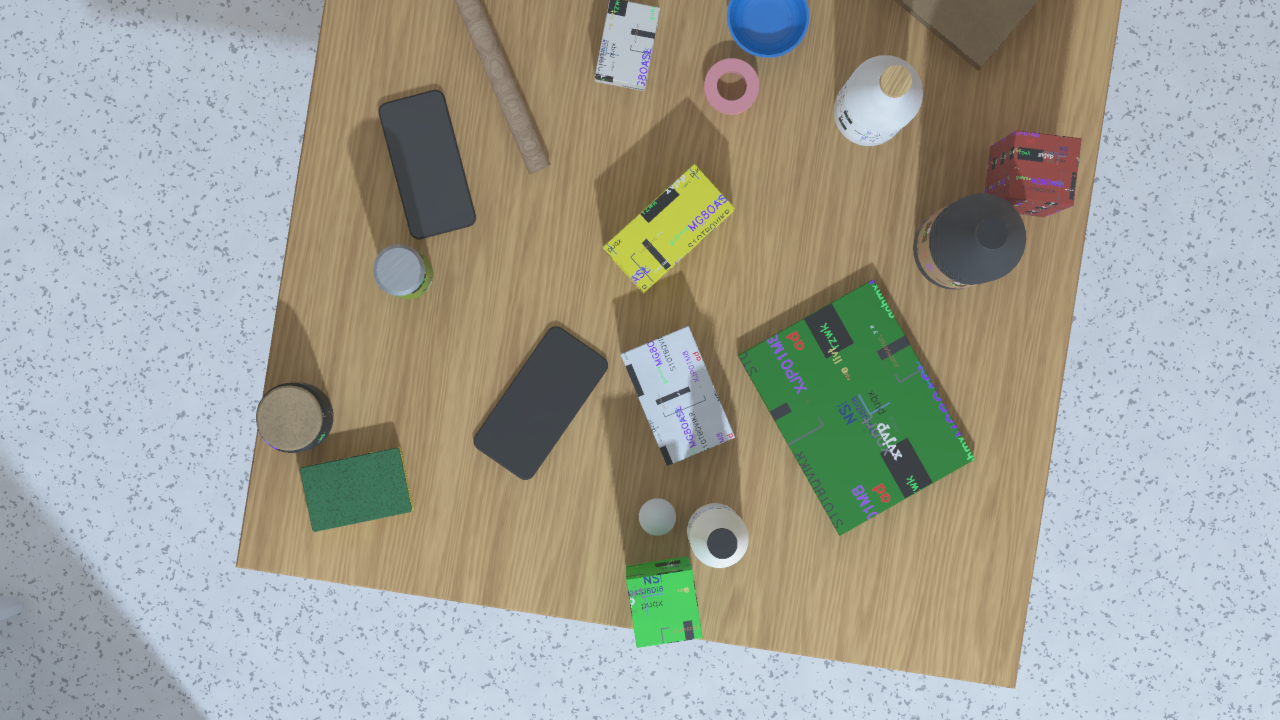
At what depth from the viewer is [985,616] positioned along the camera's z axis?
116.57 inches

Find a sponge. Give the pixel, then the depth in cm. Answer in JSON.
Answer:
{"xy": [356, 489], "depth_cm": 292.7}

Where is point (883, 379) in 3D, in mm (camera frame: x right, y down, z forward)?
(259, 21, 2942)

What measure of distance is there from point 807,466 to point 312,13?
1312 mm

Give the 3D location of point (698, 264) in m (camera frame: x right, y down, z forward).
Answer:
(0.063, -0.102, 2.962)

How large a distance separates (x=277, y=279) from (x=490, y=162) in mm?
1016

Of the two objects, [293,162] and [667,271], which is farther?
[293,162]

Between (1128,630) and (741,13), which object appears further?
(1128,630)

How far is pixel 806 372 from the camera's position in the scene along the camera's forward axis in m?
2.941

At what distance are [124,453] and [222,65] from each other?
1.859ft

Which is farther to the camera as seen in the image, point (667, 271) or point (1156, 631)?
point (1156, 631)

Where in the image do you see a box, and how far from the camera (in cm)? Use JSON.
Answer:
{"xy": [627, 44], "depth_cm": 291.2}

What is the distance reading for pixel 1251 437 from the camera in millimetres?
3914

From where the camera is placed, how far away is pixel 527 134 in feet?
9.634

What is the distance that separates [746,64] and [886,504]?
49.2 centimetres

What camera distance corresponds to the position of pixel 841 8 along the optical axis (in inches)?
116.71

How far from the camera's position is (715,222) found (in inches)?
113.80

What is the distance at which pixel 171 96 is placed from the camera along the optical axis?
391.0cm

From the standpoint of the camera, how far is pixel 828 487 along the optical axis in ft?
9.648
